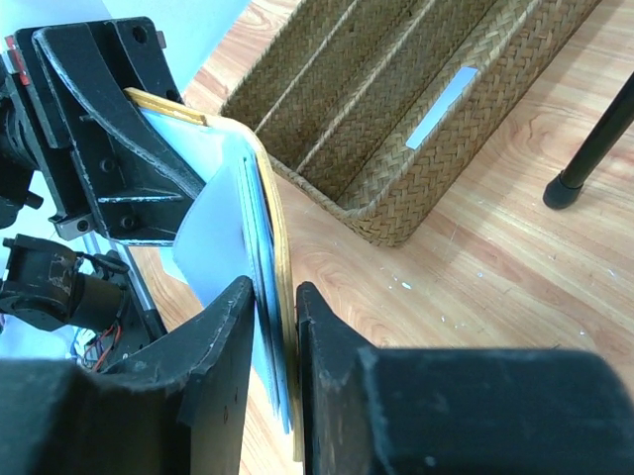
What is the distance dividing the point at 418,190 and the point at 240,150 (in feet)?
0.62

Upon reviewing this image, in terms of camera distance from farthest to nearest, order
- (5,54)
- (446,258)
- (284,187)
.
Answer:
(284,187) > (446,258) > (5,54)

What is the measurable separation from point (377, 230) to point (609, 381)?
286mm

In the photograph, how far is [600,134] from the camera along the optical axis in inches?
9.01

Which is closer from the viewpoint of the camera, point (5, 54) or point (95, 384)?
point (95, 384)

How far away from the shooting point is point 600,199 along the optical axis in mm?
282

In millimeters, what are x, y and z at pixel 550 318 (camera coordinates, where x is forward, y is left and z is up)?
(272, -144, -50)

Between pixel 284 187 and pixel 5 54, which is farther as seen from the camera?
pixel 284 187

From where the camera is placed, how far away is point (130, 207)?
203 mm

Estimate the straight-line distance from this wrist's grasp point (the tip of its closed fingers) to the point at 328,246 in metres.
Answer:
0.24

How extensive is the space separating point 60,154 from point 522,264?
28.4 cm

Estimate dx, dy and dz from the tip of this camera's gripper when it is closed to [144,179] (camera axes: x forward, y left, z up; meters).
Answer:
(0.048, 0.067, 0.045)

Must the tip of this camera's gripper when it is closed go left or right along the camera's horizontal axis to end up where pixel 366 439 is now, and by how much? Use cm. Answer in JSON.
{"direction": "right", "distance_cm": 1.9}

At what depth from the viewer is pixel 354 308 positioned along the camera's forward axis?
1.148ft

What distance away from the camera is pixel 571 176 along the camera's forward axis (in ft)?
0.86

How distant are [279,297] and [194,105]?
57.9cm

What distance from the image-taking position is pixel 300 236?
412mm

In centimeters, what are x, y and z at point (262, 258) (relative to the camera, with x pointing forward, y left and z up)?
(12.9, 1.7, -0.6)

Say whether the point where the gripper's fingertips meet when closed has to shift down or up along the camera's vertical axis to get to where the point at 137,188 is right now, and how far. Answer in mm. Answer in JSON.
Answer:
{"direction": "up", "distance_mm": 41}

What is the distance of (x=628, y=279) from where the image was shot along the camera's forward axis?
258 millimetres

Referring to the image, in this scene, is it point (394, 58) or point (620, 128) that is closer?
point (620, 128)

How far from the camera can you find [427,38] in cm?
36.4

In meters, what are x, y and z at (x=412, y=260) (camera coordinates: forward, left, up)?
(0.338, -0.074, -0.018)

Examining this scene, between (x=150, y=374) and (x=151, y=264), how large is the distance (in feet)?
1.66

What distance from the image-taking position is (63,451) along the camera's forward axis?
0.03 m

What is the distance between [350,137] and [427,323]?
0.548 ft

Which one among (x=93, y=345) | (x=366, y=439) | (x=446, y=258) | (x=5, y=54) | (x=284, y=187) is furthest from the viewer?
(x=93, y=345)
